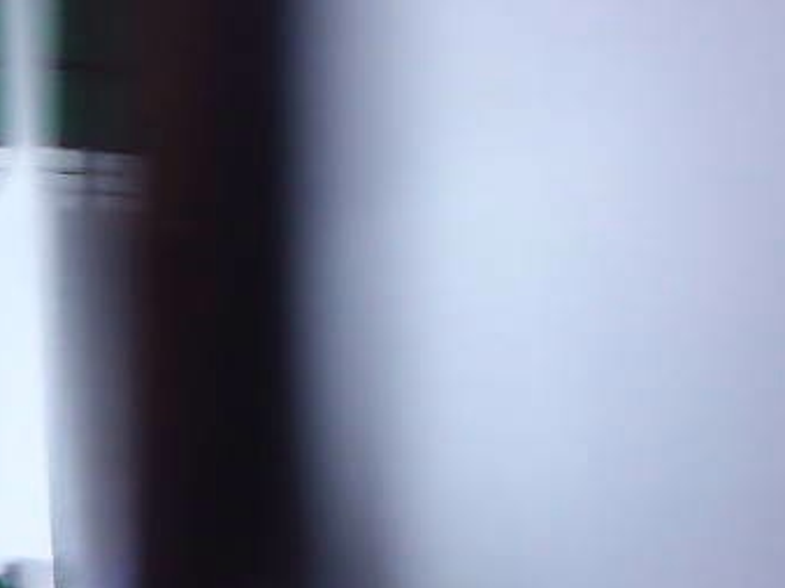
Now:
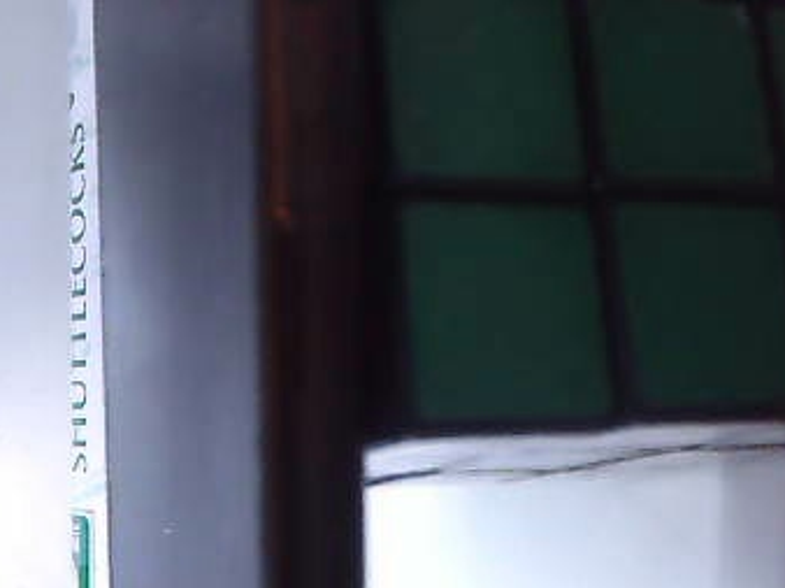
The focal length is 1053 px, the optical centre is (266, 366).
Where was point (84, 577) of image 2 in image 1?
out of view
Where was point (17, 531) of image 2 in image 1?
out of view
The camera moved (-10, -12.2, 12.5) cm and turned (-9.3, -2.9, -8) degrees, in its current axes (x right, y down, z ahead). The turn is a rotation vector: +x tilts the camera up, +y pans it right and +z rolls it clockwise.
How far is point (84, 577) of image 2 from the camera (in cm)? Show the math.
Same point in image 1: out of view, so can't triangulate
Depth by eye ≈ 55.8 cm
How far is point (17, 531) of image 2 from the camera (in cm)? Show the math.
Same point in image 1: out of view, so can't triangulate
Depth by eye ≈ 65.8 cm
